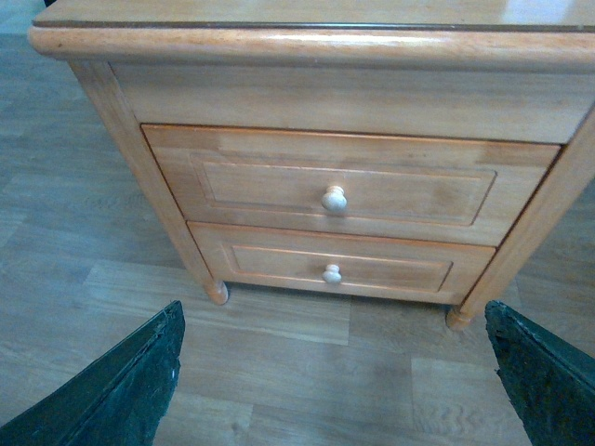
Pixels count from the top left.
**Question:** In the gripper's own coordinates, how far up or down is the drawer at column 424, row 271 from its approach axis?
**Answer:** down: 0.216 m

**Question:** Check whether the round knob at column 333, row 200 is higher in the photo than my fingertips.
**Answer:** yes

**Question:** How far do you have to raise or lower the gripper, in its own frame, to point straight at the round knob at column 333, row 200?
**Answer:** down: 0.087 m

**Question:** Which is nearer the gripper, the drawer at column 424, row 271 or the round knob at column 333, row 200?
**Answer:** the round knob

